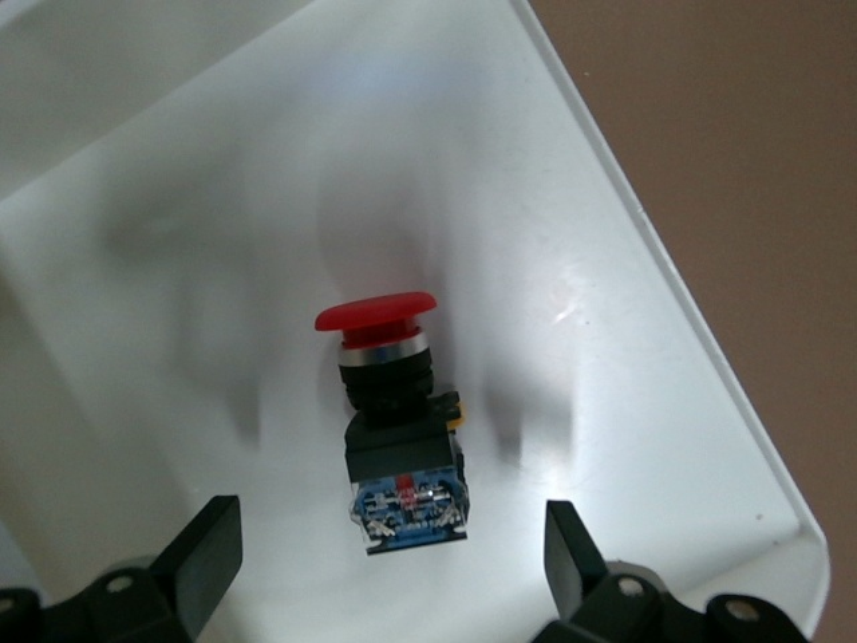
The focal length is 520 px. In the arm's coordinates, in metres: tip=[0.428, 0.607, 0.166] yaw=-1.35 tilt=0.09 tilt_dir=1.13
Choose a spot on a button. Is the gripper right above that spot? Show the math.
Button: pixel (388, 389)
Spot straight below the gripper: (397, 512)
Error right in the picture ≈ -0.001 m
Error up in the picture ≈ 0.040 m
Picture right, in the arm's axes = (cos(yaw), sin(yaw)) = (cos(-1.35), sin(-1.35)) = (0.219, -0.976)
Picture up, in the arm's axes = (-sin(yaw), cos(yaw)) = (0.976, 0.219)
Move = error right × picture right + error up × picture up = -0.001 × (0.219, -0.976) + 0.040 × (0.976, 0.219) = (0.039, 0.010) m
Target = tip + move = (0.428, 0.607) + (0.039, 0.010) = (0.467, 0.617) m
Length of the move = √(0.039² + 0.010²) = 0.040 m
Lined up (within 0.02 m)? 0.040 ≥ 0.02, so no
